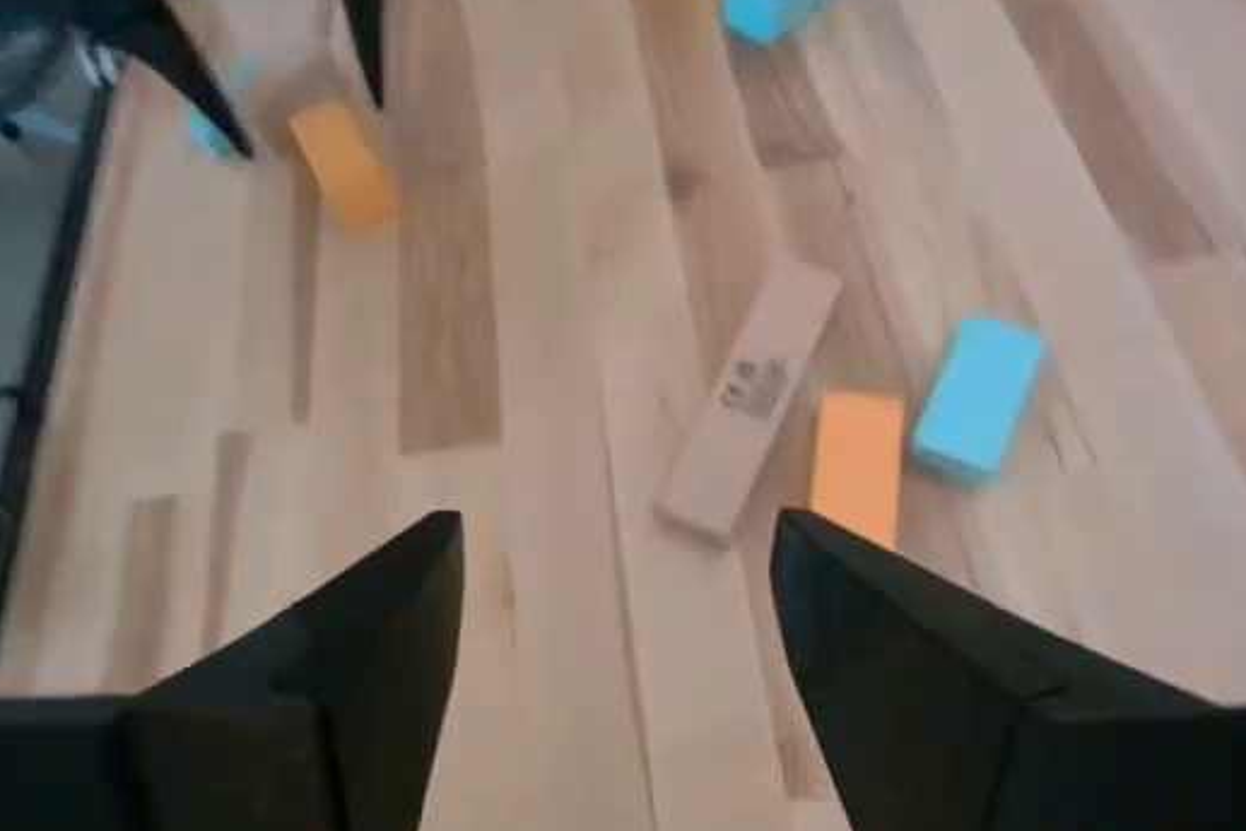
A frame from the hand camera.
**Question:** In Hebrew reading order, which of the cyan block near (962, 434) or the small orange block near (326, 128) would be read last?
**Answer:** the small orange block

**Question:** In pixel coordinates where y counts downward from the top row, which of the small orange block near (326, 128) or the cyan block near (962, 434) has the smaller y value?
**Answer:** the small orange block

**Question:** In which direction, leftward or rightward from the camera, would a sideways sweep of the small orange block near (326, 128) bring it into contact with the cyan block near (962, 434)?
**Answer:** rightward

